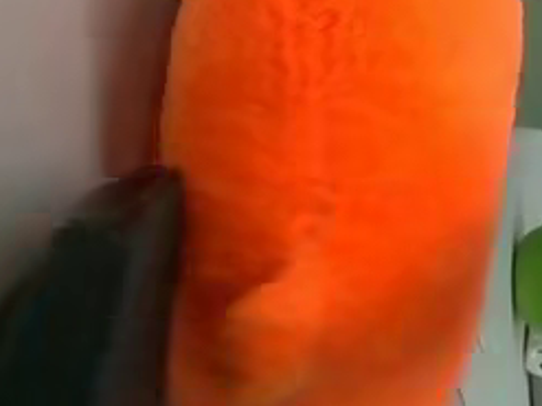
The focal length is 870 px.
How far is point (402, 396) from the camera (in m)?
0.102
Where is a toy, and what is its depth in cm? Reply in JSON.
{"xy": [339, 121], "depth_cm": 9.2}
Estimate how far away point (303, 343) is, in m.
0.090
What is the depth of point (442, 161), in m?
0.098
